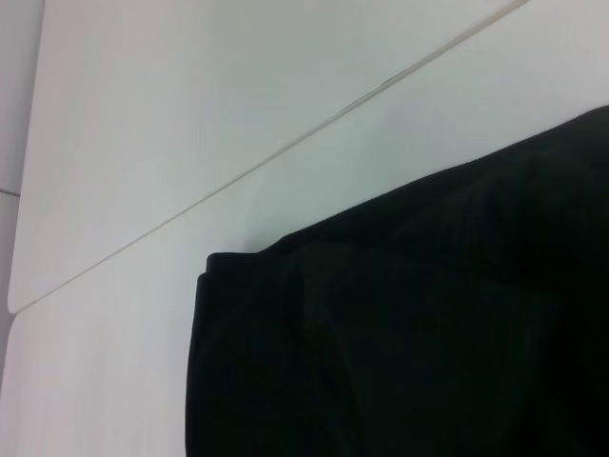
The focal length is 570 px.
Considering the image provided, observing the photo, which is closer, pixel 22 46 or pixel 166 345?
pixel 166 345

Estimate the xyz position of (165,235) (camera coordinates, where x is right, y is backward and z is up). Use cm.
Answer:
(-12.1, -47.9, -0.5)

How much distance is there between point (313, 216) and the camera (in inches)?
13.82

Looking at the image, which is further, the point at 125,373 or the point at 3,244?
the point at 3,244

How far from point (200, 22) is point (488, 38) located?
0.32m

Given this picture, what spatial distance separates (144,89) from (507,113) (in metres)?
0.41

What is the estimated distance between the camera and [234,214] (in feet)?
1.35

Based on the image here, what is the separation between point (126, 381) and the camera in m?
0.47

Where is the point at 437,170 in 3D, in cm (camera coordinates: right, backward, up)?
(6.4, -29.2, 3.0)

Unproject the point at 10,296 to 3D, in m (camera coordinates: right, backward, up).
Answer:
(-0.375, -0.727, -0.084)

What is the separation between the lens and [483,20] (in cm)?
29.5

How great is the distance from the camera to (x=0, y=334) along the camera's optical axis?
29.55 inches

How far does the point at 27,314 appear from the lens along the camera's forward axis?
671 mm

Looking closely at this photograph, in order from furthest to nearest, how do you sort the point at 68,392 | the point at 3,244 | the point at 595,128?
1. the point at 3,244
2. the point at 68,392
3. the point at 595,128

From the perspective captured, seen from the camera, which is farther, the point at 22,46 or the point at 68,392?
the point at 22,46

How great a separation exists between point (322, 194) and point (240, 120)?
0.404 feet

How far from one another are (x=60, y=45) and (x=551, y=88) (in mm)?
758

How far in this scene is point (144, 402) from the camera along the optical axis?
44.1cm

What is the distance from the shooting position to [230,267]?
0.35 m

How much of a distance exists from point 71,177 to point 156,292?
275mm

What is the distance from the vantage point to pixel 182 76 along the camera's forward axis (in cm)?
52.6

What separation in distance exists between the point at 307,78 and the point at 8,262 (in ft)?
1.95

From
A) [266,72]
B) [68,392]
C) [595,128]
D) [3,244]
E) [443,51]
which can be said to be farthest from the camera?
[3,244]
